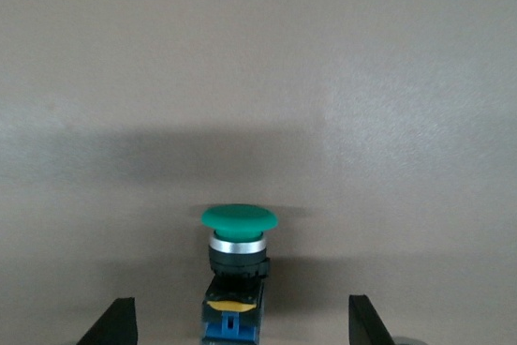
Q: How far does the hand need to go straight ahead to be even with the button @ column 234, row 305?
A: Approximately 1.0 cm
